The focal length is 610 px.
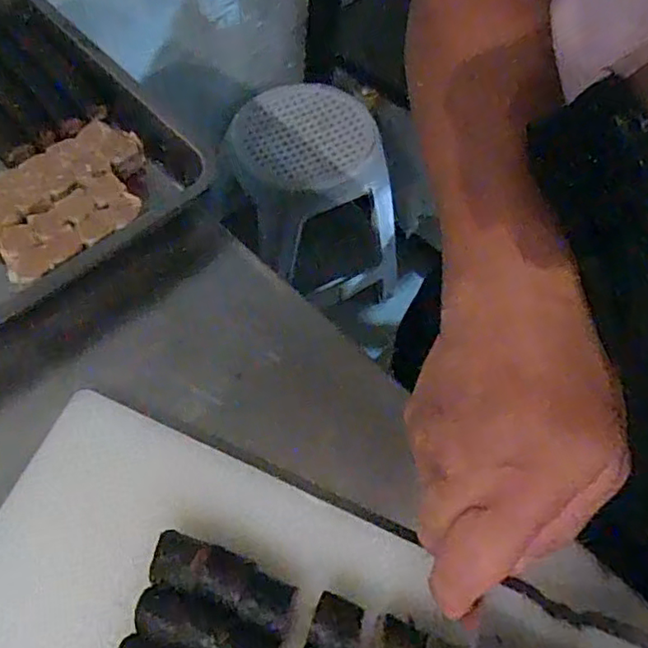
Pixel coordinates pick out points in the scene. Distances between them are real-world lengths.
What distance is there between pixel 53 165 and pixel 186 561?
1.119ft

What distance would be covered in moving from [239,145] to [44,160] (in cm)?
18.2

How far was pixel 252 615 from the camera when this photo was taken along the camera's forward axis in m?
0.351

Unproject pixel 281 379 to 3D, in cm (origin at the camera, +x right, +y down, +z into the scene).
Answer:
(-3.6, 4.0, 46.8)

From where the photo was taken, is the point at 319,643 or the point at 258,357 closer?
the point at 319,643

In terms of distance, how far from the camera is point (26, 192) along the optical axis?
0.475m

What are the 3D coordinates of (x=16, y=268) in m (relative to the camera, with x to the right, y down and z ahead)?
(-0.240, -0.044, 0.443)

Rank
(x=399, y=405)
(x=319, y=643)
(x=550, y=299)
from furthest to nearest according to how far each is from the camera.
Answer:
(x=399, y=405) > (x=319, y=643) > (x=550, y=299)

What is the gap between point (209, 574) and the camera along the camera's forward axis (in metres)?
0.359

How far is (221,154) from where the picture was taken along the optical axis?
0.457 metres

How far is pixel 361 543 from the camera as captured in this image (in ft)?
1.301

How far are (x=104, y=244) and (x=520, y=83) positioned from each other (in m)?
0.321

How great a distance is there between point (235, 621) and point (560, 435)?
206mm

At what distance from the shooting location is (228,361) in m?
0.471

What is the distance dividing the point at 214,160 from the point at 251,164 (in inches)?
1.18

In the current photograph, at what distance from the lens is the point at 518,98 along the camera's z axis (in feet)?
0.899

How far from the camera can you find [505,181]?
0.963 ft

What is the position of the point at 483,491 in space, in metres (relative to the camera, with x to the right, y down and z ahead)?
(0.063, 0.068, 0.267)

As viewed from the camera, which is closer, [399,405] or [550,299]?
[550,299]

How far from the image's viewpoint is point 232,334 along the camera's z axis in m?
0.478

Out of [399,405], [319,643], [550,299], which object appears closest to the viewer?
[550,299]

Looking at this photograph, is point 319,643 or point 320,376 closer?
point 319,643

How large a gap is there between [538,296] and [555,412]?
0.052 m
